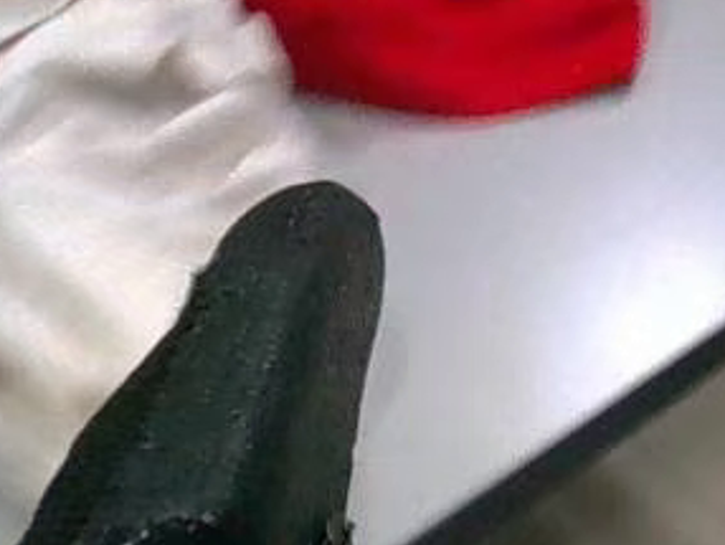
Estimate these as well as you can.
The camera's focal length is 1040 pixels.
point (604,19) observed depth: 38.7 cm.
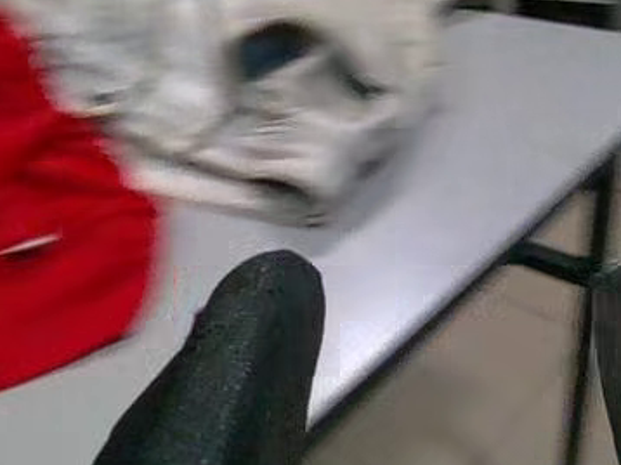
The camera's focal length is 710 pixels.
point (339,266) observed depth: 36.2 cm.
